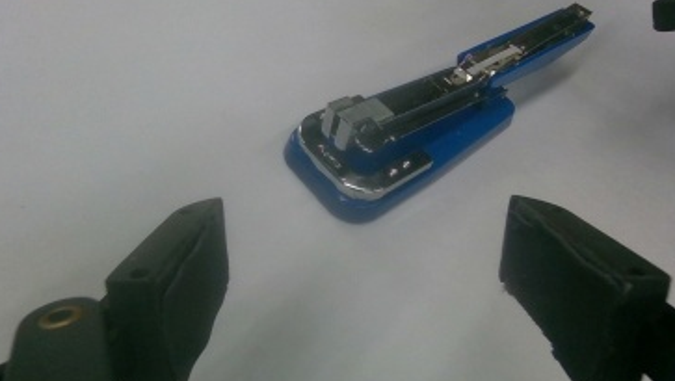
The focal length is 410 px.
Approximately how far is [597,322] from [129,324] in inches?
3.07

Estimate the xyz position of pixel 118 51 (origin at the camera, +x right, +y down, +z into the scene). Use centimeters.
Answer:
(-12.3, -7.8, 22.2)

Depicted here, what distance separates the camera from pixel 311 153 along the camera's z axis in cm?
17.8

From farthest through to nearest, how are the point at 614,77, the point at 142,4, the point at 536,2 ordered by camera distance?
the point at 536,2
the point at 614,77
the point at 142,4

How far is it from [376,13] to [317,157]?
17.0cm

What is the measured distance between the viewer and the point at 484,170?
21.4 centimetres

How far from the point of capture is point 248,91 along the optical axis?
0.721ft

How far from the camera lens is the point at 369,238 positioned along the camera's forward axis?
17.5 centimetres

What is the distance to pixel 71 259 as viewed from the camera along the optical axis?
146mm

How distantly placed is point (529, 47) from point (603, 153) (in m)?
0.076

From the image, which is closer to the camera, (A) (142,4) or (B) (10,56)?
(B) (10,56)

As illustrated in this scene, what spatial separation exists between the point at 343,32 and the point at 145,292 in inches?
9.67

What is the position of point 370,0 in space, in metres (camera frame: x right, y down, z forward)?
(0.025, -0.143, 0.308)

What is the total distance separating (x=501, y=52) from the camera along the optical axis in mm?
228

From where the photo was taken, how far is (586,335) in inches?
2.82

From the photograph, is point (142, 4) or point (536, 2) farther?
point (536, 2)

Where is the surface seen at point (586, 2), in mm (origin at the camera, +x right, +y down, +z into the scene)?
(227, -171, 374)

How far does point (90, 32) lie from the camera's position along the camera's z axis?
0.748 ft

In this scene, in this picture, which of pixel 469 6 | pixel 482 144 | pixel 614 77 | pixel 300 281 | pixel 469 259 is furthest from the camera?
pixel 469 6

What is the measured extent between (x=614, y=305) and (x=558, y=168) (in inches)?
7.09

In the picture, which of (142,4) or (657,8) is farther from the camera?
(142,4)

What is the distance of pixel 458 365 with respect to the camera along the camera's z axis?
0.148m

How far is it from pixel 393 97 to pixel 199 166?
0.094 metres
